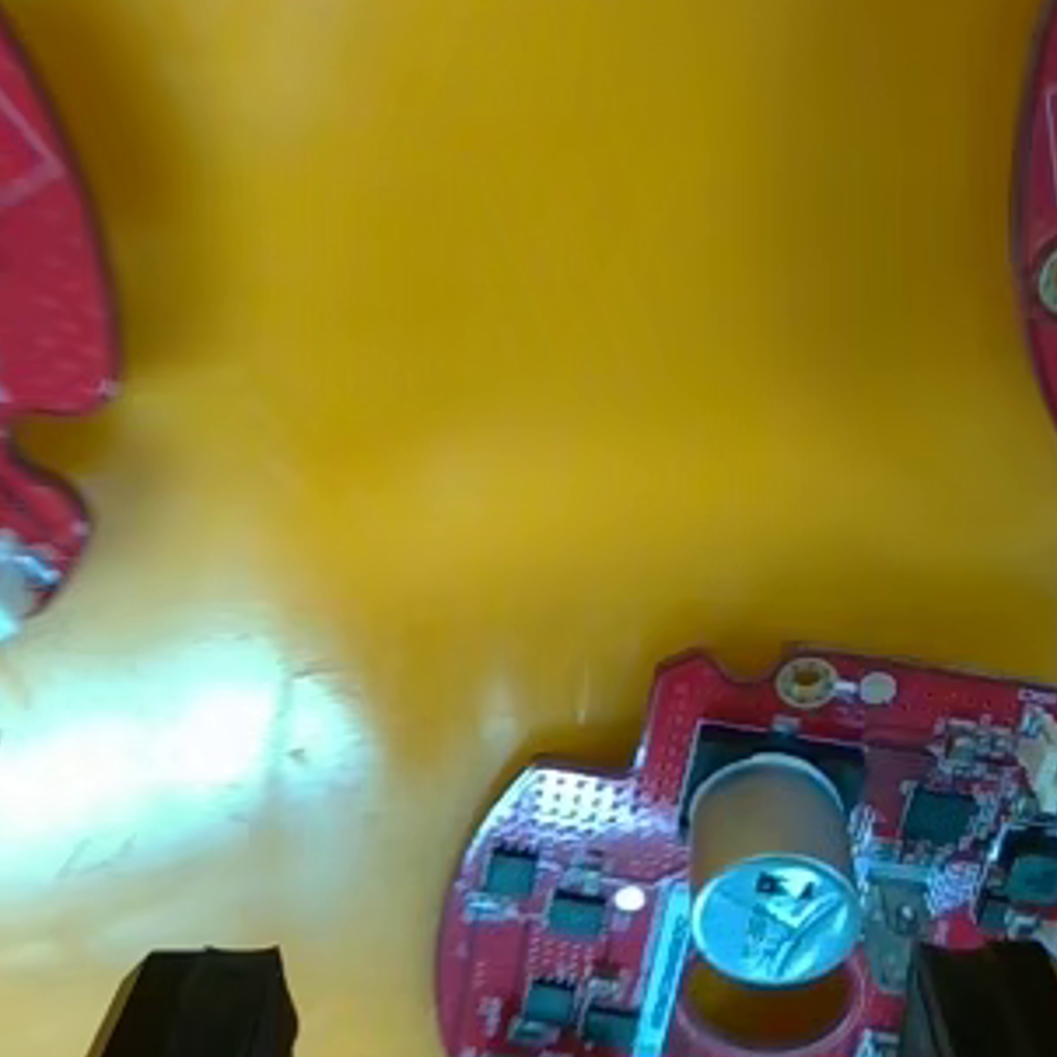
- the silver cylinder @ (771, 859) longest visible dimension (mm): 21
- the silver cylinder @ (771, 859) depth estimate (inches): 4.9
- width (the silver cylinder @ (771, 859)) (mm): 15
